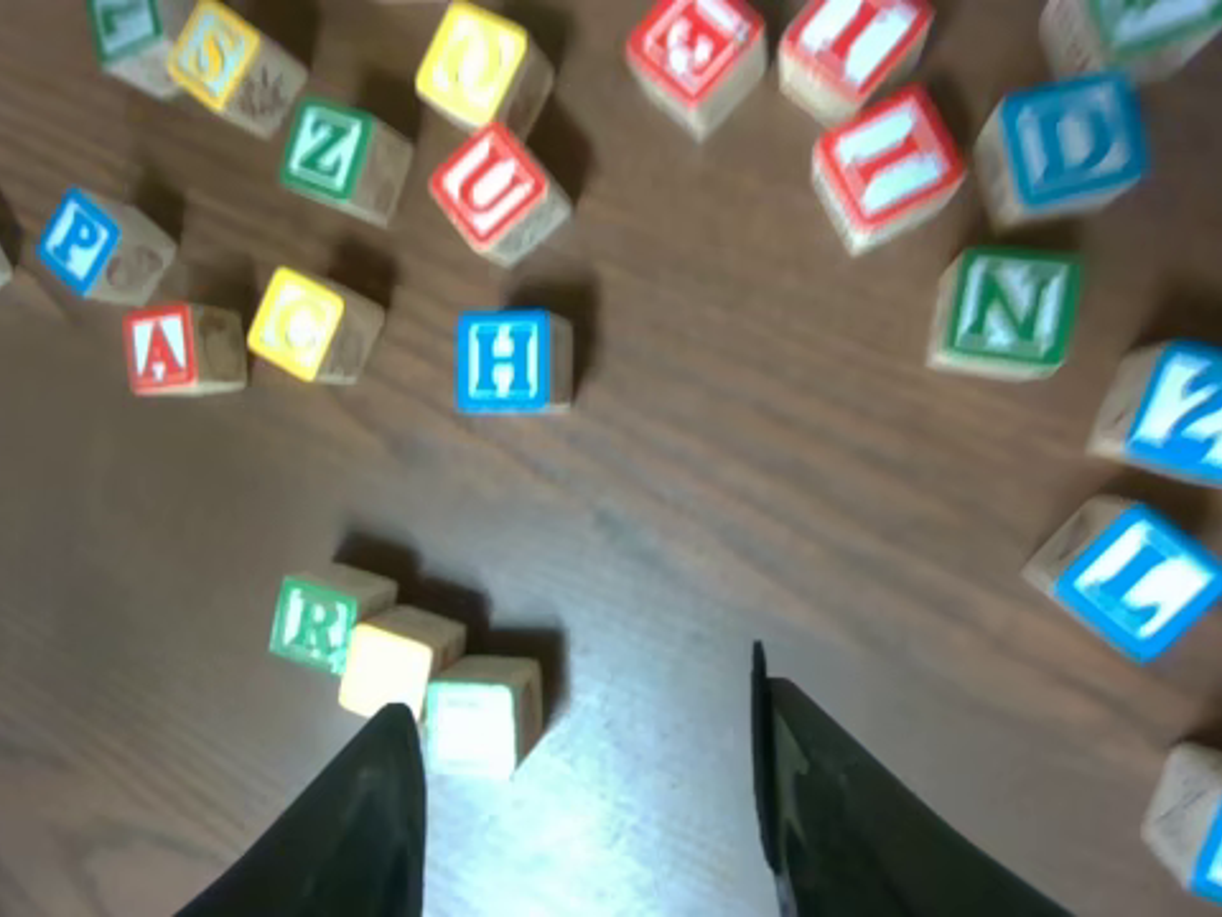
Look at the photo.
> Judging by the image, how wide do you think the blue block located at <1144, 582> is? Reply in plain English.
Close to 3.3 centimeters.
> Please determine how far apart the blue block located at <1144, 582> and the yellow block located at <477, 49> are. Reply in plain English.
Roughly 24.4 centimeters in a straight line.
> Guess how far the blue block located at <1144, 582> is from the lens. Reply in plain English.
I'd estimate 21.3 centimeters.
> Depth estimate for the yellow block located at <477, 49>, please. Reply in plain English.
25.8 centimeters from the camera.
